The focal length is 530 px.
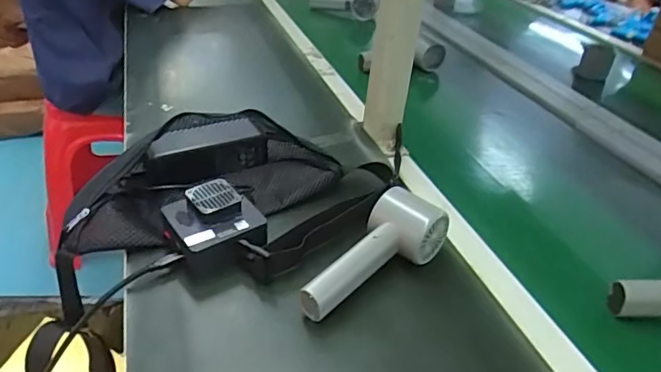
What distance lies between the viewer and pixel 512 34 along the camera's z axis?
1.452 meters

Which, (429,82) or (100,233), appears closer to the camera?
(100,233)

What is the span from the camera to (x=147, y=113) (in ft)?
2.414

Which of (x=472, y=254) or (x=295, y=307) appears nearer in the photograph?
(x=295, y=307)

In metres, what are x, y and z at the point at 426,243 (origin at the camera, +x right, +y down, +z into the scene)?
(0.086, 0.052, 0.475)

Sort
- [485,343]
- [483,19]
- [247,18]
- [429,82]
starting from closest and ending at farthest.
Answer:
1. [485,343]
2. [429,82]
3. [247,18]
4. [483,19]

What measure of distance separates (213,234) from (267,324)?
9.5cm

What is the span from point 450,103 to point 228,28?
18.63 inches

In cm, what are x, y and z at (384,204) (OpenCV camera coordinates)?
(5.0, 1.7, 49.0)

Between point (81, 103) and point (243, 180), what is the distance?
0.896 meters

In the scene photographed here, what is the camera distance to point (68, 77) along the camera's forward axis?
1236 mm

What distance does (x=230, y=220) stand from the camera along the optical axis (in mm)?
490

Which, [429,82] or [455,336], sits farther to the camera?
[429,82]

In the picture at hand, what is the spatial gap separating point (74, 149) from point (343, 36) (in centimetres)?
76.5

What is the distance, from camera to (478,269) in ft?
1.598

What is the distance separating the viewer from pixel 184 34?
1.048m

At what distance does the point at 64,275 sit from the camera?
491 mm

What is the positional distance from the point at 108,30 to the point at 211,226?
857mm

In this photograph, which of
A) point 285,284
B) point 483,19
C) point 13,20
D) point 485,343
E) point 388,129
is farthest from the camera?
point 13,20

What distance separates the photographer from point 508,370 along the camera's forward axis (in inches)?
15.68

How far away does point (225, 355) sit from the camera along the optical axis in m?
0.415

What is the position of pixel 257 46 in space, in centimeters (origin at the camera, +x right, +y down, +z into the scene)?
(-13.7, -26.3, 99.2)

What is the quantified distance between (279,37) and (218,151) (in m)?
0.520
